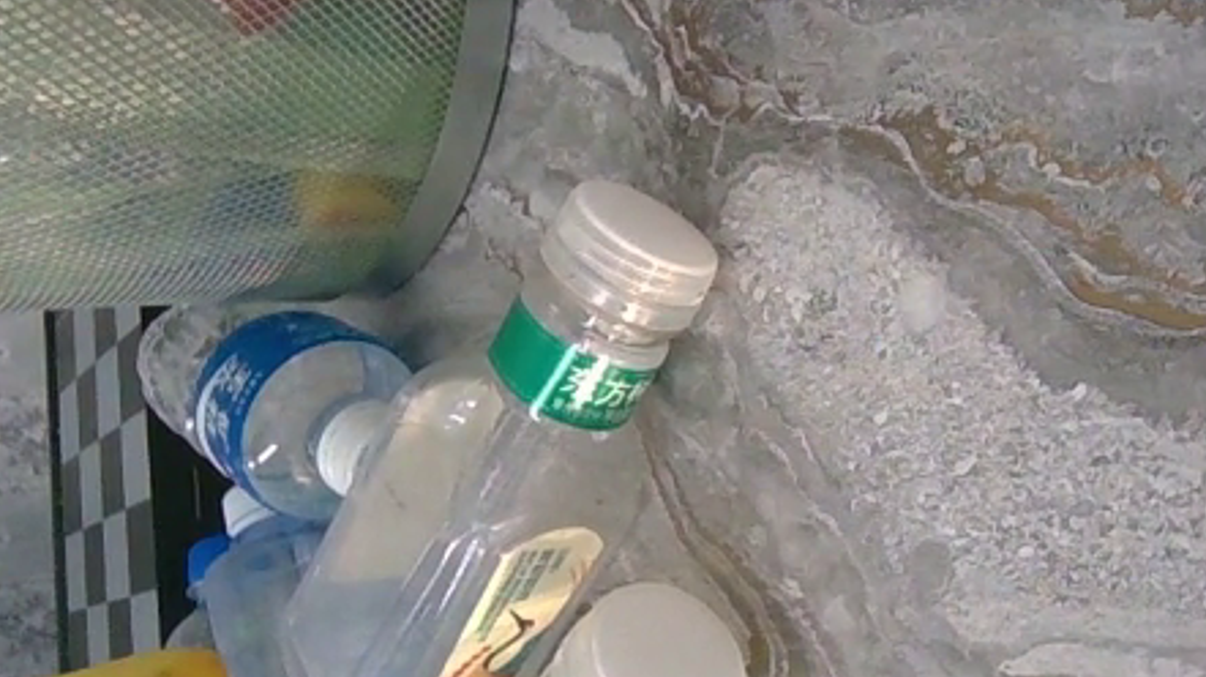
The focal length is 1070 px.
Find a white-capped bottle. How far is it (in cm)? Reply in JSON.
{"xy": [506, 470], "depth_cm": 25.3}
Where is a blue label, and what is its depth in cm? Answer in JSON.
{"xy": [244, 361], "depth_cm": 34.0}
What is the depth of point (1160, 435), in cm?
18.4
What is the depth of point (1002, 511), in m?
0.21
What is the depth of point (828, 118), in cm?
24.1
